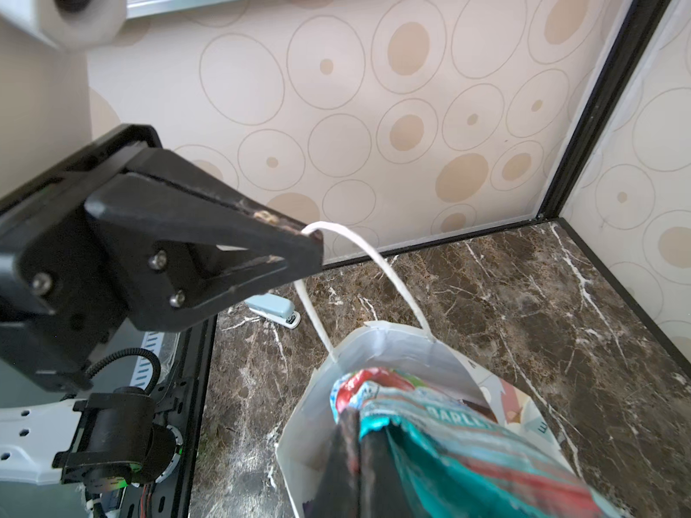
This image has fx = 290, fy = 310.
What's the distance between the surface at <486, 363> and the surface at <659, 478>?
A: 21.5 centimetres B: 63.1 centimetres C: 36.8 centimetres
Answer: A
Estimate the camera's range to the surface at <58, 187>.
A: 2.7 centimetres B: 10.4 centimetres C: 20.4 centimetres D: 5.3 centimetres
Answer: B
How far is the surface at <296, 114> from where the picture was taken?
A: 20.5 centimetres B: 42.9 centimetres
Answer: B
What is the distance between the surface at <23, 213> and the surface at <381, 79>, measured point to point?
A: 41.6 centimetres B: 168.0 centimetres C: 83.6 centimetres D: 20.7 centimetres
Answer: A
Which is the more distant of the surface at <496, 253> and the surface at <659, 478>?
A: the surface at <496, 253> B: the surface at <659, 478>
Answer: A
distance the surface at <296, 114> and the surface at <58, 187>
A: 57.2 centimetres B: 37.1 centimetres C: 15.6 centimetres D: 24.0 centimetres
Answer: B
